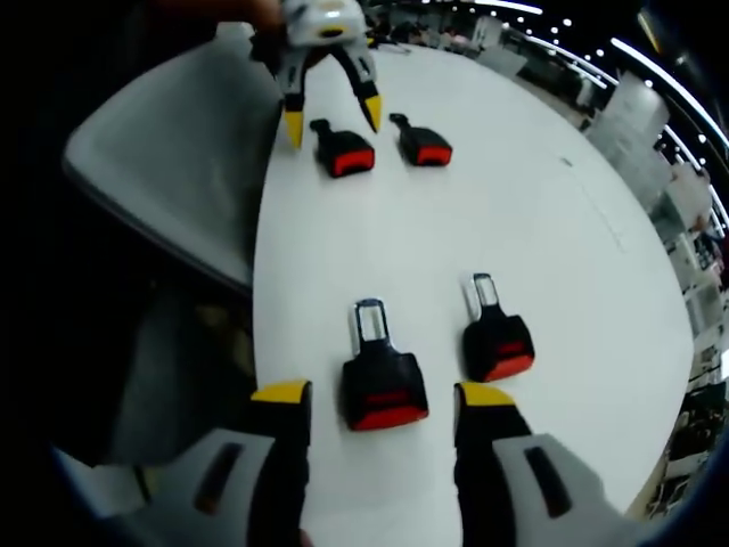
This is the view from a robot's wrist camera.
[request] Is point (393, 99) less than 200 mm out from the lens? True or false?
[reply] false
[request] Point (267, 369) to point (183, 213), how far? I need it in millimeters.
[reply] I'd say 128 mm.
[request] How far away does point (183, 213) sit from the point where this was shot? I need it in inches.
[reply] Estimated at 5.1 in.
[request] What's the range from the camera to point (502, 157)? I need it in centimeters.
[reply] The camera is 31.3 cm from point (502, 157).
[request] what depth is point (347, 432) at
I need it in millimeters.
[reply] Looks like 137 mm.
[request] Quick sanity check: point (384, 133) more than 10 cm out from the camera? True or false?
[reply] true
